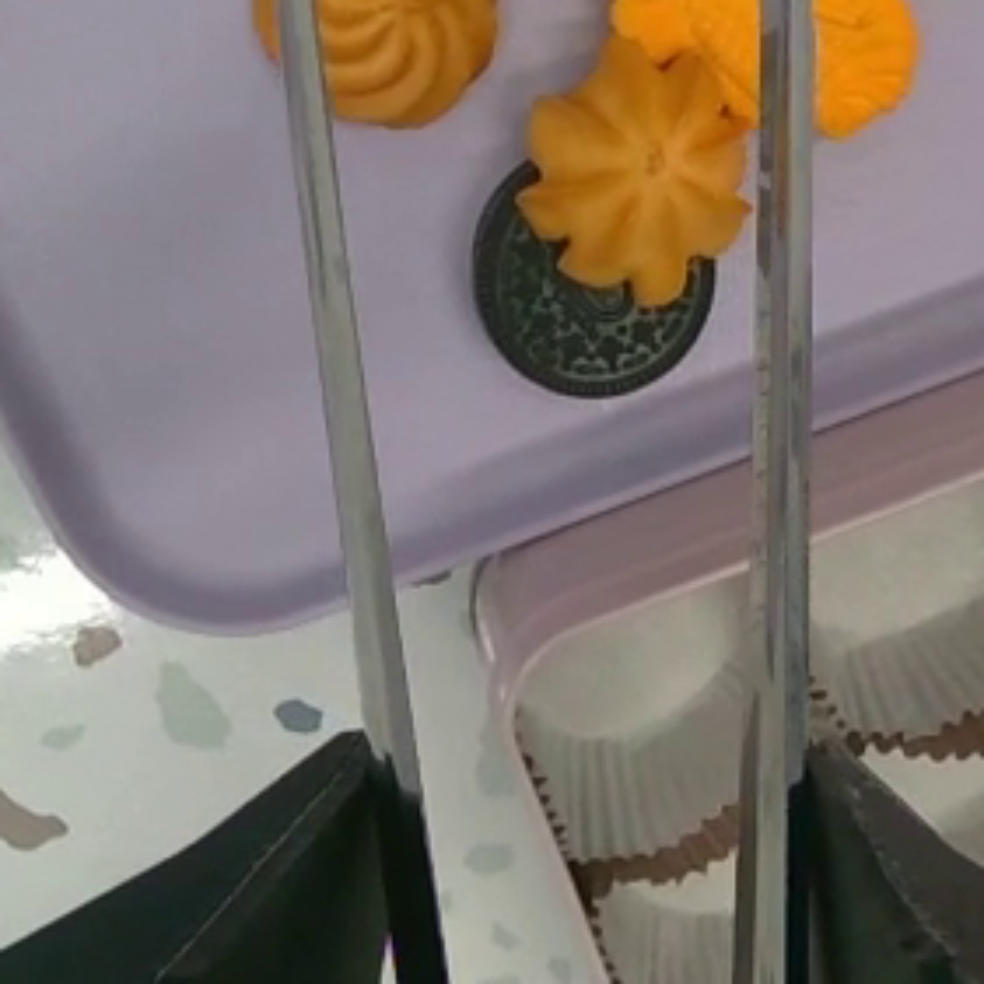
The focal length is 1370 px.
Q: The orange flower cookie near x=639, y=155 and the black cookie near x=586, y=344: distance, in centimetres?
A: 3.7
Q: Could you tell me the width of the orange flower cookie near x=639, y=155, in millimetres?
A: 37
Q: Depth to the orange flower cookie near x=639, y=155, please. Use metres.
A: 0.234
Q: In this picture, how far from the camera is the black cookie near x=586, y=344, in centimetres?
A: 25.4
